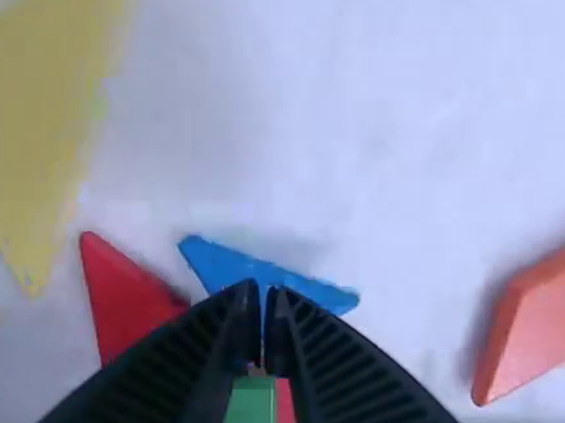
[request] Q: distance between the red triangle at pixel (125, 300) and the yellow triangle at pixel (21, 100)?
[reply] 2.4 in
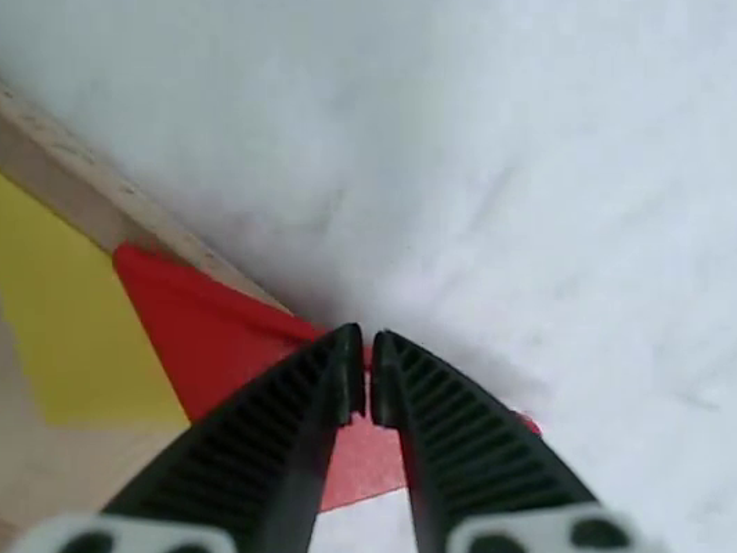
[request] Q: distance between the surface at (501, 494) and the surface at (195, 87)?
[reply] 3.9 in
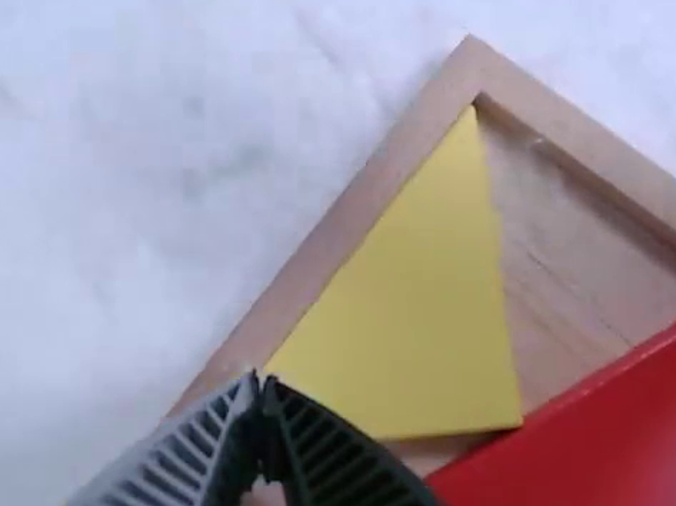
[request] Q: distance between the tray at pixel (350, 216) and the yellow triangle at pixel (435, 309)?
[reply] 1.1 in
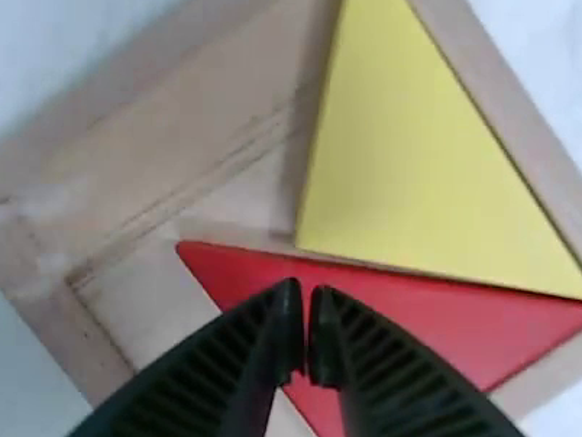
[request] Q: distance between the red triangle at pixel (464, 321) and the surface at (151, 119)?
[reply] 3.7 in
